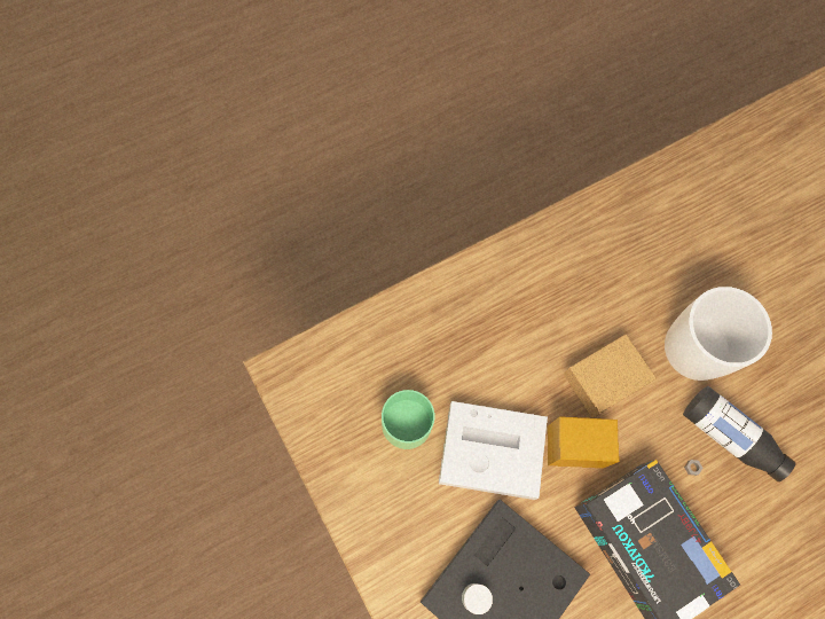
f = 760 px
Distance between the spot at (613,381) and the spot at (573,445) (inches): 4 in
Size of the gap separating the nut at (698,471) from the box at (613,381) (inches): 4 in
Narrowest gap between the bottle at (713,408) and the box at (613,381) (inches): 2 in
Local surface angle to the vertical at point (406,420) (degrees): 90°
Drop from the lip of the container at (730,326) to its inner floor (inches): 3 in
